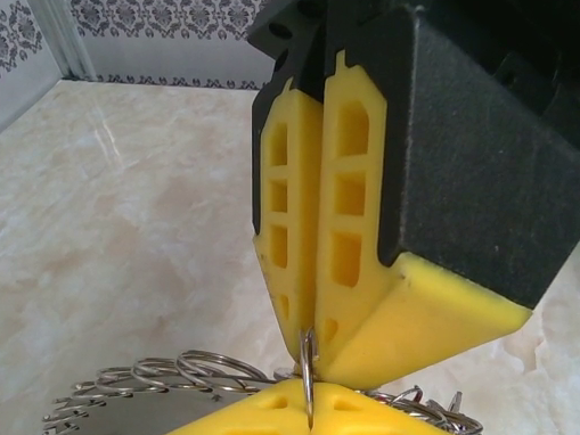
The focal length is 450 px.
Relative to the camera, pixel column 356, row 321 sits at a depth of 7.8 cm.
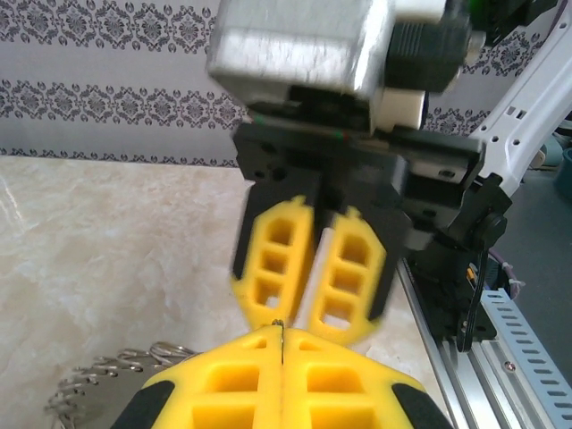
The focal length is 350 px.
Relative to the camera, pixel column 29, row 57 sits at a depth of 58.9 cm.
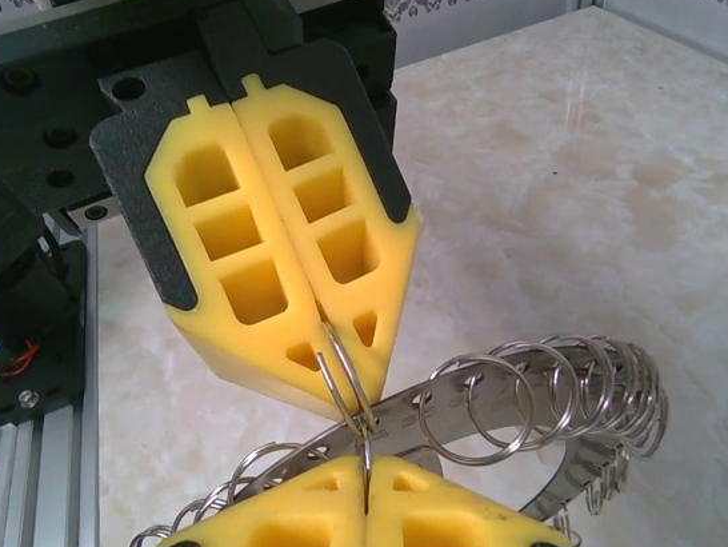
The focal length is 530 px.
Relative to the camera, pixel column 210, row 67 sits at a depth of 10.4 cm.
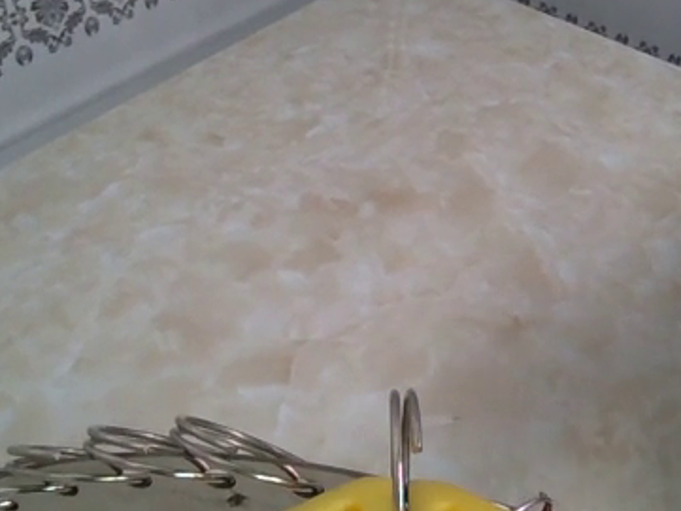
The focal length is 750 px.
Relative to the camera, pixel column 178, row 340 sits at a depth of 42.2 cm.
